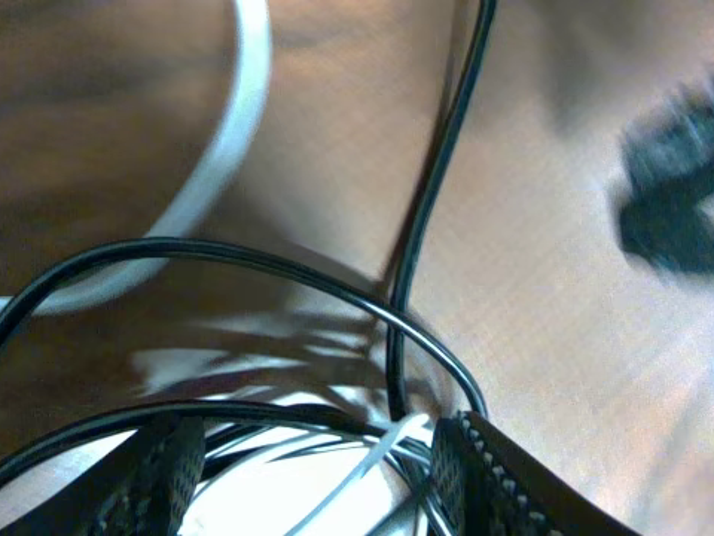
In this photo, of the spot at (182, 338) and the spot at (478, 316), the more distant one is the spot at (478, 316).
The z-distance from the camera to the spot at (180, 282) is eleven centimetres.
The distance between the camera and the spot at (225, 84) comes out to ten centimetres.
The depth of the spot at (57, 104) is nine centimetres.
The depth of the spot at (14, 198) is nine centimetres.
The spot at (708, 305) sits twenty-one centimetres from the camera.
